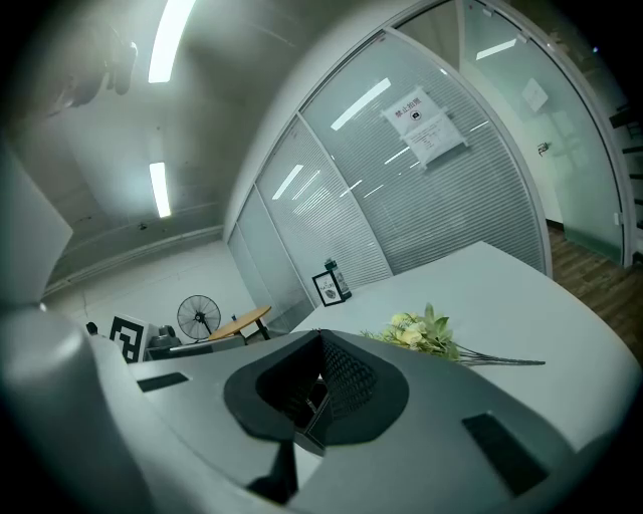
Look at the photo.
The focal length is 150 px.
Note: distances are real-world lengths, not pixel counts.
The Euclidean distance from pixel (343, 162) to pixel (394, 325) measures 1.184 metres.
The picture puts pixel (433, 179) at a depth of 0.748 metres.
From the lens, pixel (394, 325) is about 0.335 metres away.
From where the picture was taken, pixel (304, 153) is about 1.269 metres away.
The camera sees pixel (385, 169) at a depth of 0.913 metres.
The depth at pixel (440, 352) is 0.199 metres.
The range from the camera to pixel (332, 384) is 0.082 metres.
